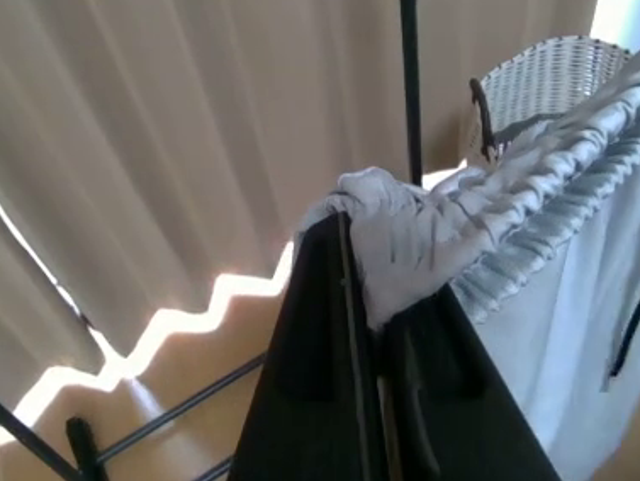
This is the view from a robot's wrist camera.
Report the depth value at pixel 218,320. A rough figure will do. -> 50 in
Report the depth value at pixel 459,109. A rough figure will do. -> 52 in
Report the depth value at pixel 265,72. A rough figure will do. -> 40 in
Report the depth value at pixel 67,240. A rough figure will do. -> 39 in
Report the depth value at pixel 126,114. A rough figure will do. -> 37 in
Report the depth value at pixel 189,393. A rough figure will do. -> 45 in
